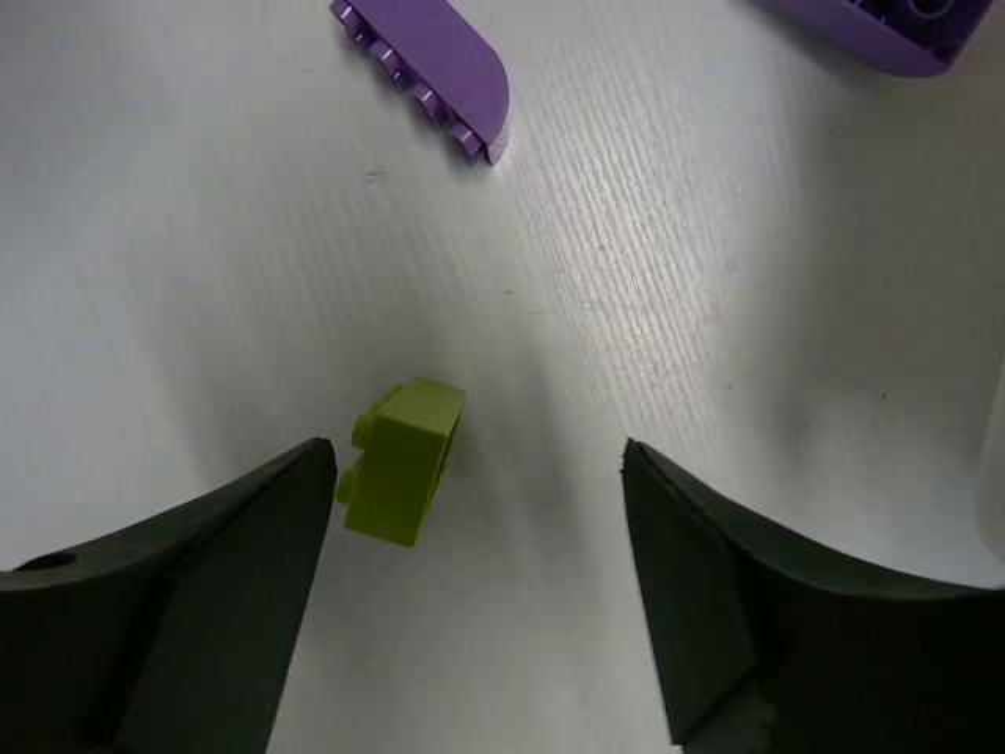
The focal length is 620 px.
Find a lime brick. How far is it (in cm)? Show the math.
Location: (402, 459)
Opposite edges: (352, 441), (443, 471)
Apparent span = √((443 − 352)² + (471 − 441)²) = 96 px
Real span ≈ 2.5 cm
Depth = focal length × real span ÷ apparent span = 620 × 2.5 ÷ 96 = 16.1 cm
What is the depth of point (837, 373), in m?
0.210
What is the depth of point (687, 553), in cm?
10.1
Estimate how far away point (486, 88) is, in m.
0.169
